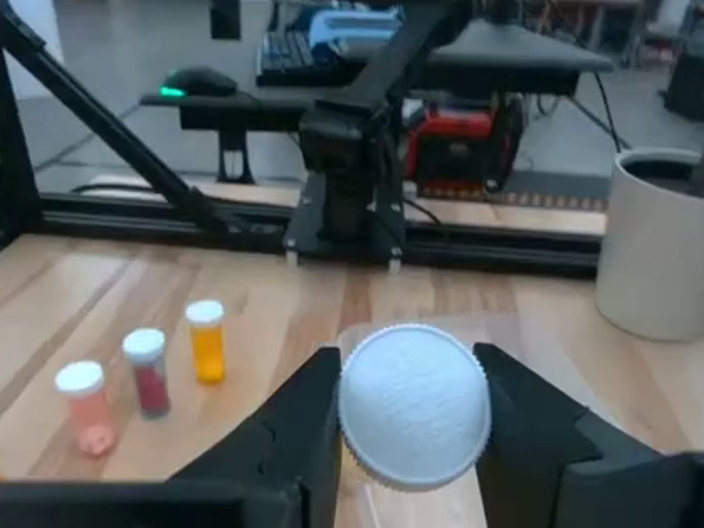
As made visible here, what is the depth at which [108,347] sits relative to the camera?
0.439 meters

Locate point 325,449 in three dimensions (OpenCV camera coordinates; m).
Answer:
(-0.004, 0.026, 0.077)

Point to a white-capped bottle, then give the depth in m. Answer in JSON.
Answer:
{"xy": [417, 406], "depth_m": 0.085}

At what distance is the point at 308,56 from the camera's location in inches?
41.30

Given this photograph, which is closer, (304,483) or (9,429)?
(304,483)

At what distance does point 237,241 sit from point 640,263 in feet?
1.270

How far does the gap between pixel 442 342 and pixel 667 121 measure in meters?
5.285

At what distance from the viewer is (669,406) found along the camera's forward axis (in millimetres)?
424

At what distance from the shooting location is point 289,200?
0.709 meters

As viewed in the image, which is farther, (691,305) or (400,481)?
(691,305)

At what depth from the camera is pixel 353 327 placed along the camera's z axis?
48.7 centimetres

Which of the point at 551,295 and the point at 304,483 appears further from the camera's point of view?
the point at 551,295

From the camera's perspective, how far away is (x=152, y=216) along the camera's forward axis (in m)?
0.619

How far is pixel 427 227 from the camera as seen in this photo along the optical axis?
24.47 inches

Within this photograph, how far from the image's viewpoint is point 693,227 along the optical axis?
43.3cm

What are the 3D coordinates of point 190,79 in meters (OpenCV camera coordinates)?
(-0.274, -0.312, 0.916)

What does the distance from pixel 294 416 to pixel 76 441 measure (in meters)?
0.345

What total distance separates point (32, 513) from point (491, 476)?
5.8cm
